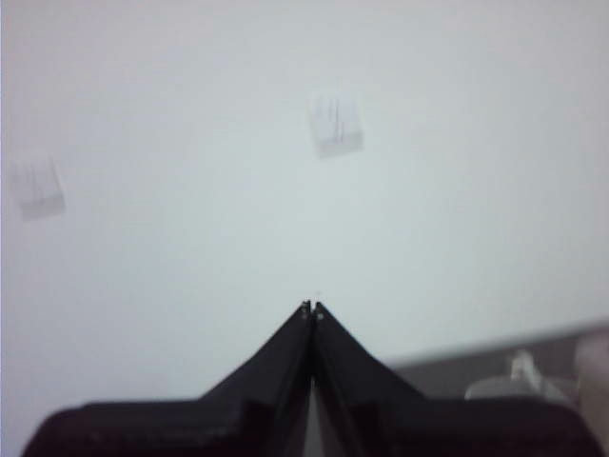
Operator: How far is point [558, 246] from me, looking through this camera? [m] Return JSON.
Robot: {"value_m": 0.851}
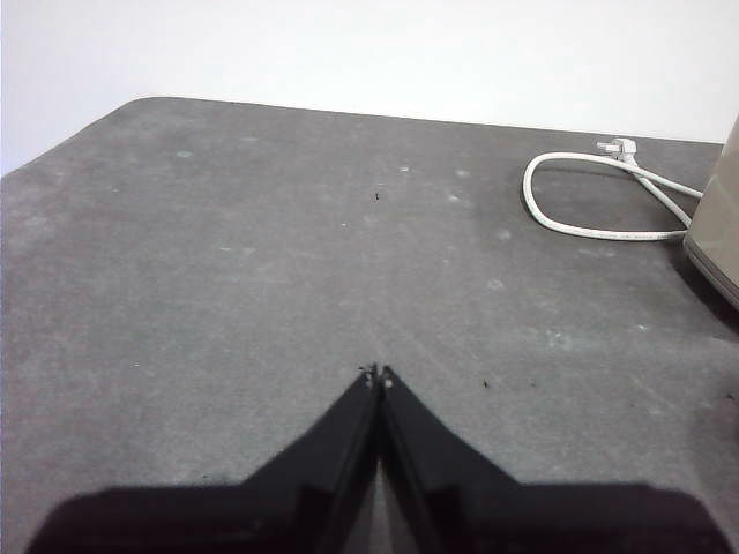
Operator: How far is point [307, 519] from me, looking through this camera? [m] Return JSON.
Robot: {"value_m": 0.060}
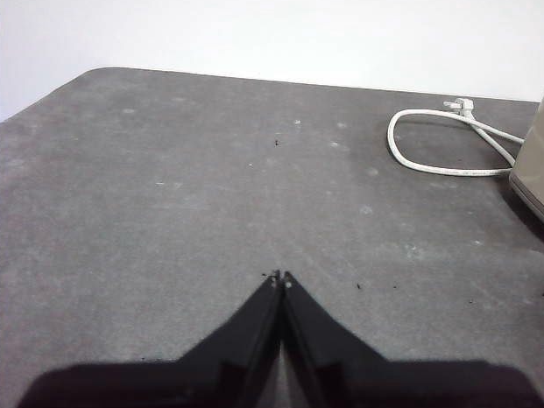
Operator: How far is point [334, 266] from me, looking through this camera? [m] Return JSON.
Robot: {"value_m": 0.318}
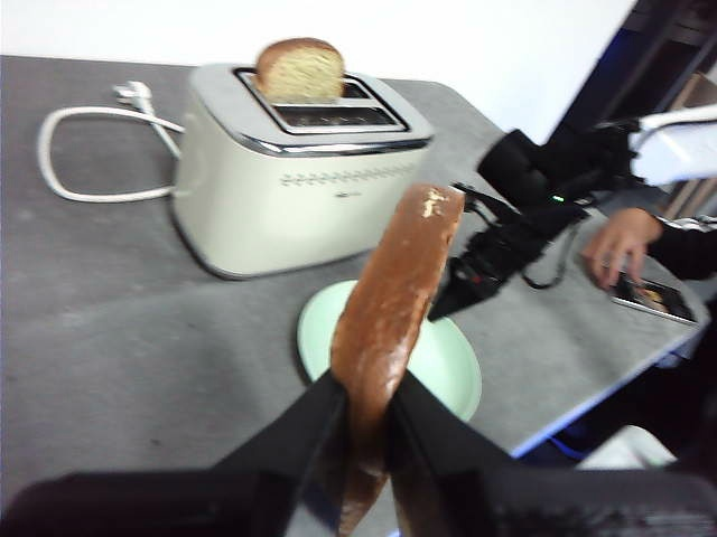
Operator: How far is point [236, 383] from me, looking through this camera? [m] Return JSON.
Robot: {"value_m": 0.461}
